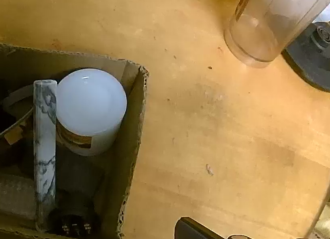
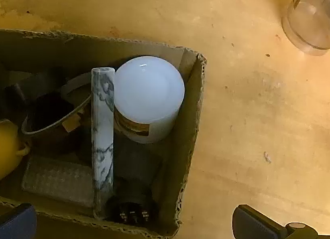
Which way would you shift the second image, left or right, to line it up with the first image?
left
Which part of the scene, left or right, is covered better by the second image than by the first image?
left
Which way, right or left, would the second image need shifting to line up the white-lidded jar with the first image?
left
